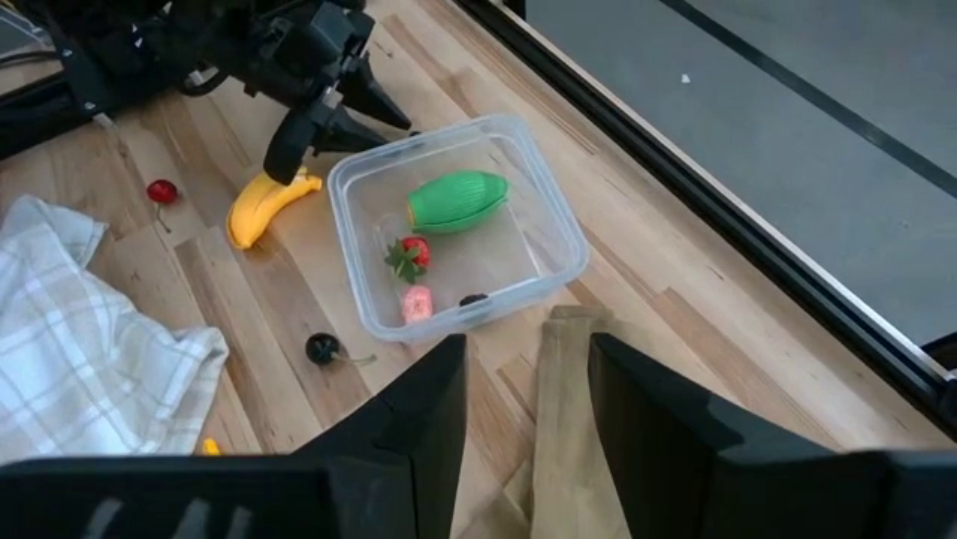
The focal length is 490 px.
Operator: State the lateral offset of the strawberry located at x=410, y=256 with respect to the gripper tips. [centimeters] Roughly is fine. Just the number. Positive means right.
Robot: -7
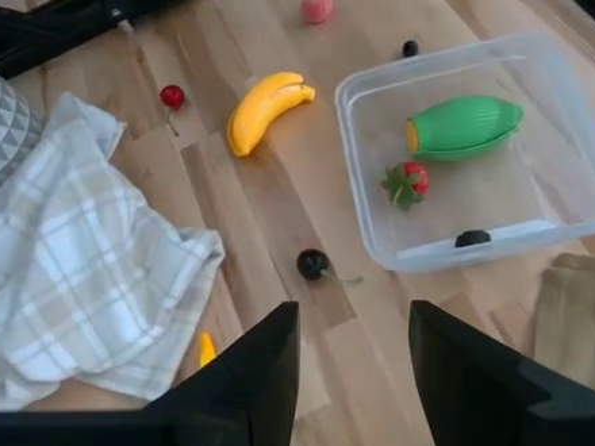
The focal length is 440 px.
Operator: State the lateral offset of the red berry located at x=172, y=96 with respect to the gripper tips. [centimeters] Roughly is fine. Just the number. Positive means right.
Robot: -16
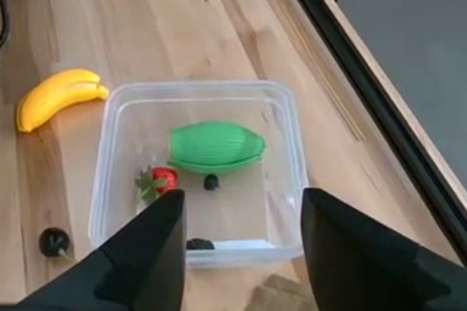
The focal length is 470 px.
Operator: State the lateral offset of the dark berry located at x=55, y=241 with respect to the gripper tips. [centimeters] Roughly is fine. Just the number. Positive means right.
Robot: -14
